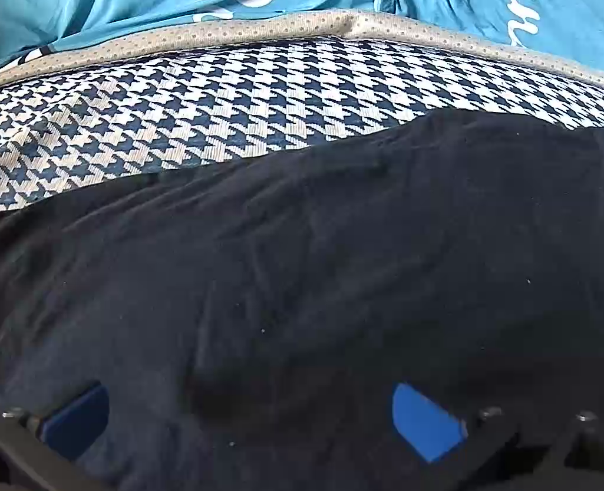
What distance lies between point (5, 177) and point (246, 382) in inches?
8.58

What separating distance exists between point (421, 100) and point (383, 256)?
15.4 centimetres

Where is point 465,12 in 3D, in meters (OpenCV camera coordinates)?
(0.163, -0.226, 0.365)

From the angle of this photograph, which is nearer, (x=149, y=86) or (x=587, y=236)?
(x=587, y=236)

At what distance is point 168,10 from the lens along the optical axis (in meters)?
0.352

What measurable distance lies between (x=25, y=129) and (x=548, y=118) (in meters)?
0.397

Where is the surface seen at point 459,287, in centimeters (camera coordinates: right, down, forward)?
(7.4, 1.9, 19.7)

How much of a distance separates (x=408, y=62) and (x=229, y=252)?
0.243m

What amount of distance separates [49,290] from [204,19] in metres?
0.279

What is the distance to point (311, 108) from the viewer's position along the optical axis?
0.289 meters

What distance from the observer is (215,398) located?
0.159 metres

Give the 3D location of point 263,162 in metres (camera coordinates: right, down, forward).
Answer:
(-0.021, -0.046, 0.240)

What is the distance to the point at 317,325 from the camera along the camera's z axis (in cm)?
18.3

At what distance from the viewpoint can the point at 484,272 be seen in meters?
0.201

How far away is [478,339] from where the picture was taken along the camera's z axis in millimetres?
180

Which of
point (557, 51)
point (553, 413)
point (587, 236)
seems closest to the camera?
point (553, 413)

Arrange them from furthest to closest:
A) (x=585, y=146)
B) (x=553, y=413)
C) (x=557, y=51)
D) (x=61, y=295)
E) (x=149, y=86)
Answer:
(x=557, y=51), (x=149, y=86), (x=585, y=146), (x=61, y=295), (x=553, y=413)

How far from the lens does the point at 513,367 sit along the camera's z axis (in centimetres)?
17.0

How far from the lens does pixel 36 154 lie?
0.260 m

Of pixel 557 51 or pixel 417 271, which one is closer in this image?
pixel 417 271

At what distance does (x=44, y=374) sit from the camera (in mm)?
159

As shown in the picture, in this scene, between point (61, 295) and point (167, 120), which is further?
point (167, 120)

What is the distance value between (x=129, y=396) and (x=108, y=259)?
0.243 feet
